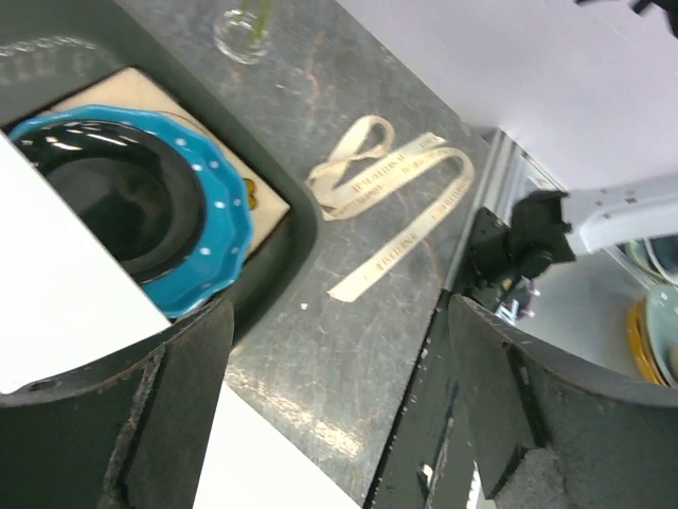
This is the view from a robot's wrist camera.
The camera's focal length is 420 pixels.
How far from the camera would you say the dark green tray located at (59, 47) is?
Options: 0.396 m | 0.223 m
0.396 m
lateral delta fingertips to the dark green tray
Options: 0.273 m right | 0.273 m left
0.273 m left
